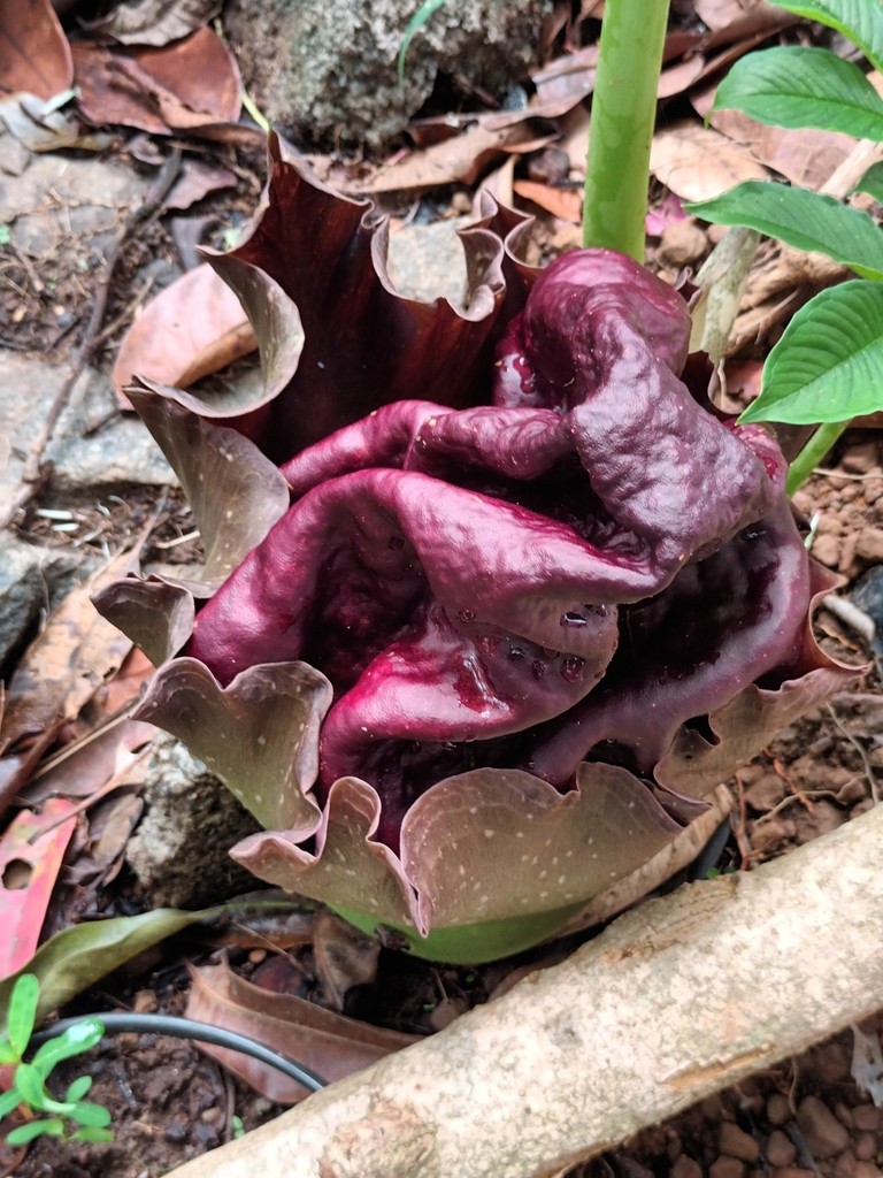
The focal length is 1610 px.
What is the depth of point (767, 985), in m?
0.509
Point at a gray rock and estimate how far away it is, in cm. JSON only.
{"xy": [187, 832], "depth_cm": 62.2}
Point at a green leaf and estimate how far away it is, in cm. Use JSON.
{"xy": [68, 1043], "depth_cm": 55.2}
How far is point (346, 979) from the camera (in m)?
0.615
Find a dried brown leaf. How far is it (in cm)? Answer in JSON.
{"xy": [284, 1032], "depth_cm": 61.0}
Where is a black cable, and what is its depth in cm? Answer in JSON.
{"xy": [191, 1032], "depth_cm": 60.7}
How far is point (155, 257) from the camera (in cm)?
81.0
